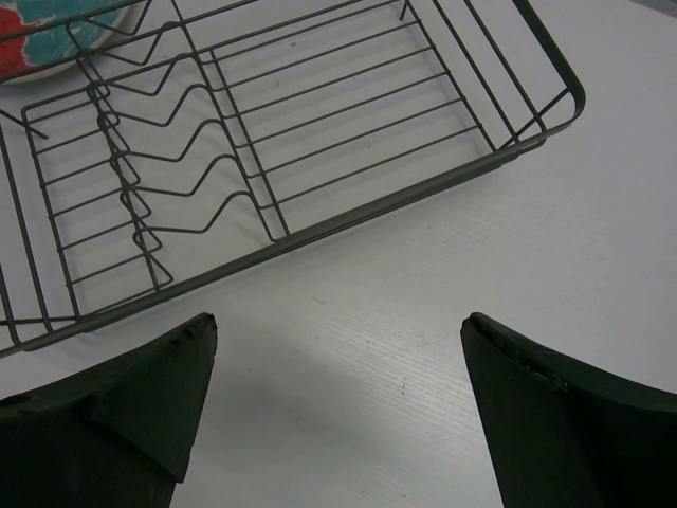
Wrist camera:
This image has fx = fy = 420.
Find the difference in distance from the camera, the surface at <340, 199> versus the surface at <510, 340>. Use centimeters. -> 24.8 centimetres
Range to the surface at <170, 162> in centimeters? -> 36.4 centimetres
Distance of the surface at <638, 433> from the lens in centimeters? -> 6.1 centimetres
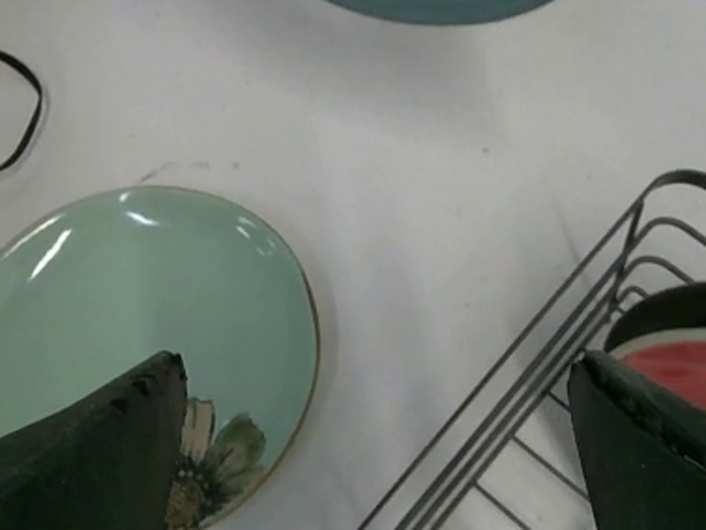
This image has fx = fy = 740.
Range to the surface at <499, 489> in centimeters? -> 37.0 centimetres
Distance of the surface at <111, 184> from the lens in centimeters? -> 45.0 centimetres
